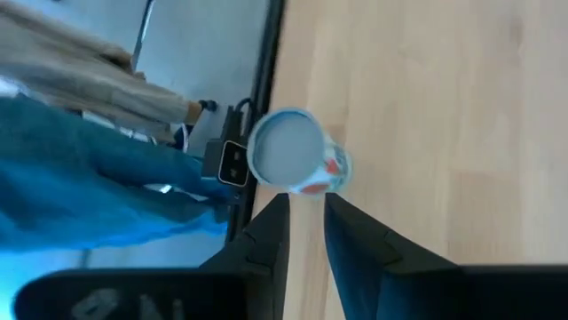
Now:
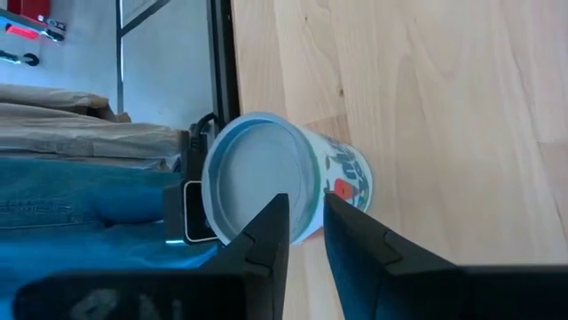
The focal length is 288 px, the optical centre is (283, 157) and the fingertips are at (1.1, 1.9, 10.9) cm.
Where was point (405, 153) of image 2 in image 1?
[375, 160]
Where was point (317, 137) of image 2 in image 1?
[328, 136]
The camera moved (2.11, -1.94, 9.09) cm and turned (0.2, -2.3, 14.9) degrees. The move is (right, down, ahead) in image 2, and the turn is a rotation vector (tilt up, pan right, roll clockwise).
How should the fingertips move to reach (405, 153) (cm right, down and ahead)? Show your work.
Same point in image 1: (375, 160)
Lens distortion: small
Corrected for the turn = (375, 160) rotated by (-0.2, 2.3, -14.9) degrees = (386, 135)
Parallax in x = 386 - 405 = -19 px
Pixels from centre = 386 - 283 = 103 px
Depth = (focal length * move right - pixels from centre * move ahead) / parallax = (288 * 2.11 - 103 * 9.09) / (-19) = (607.68 - 936.27) / (-19) = -328.59 / (-19) = 17.3 cm
Right of the camera = (x - centre x) * depth / focal length = (405 - 283) * 17.3 / 288 = 7.3 cm
Down from the camera = (y - centre y) * depth / focal length = (153 - 157) * 17.3 / 288 = -0.2 cm
Offset = (right, down, depth) - fingertips = (7.3, -0.2, 17.3) - (1.1, 1.9, 10.9) = (6.2, -2.1, 6.4) cm
Between the fingers? no
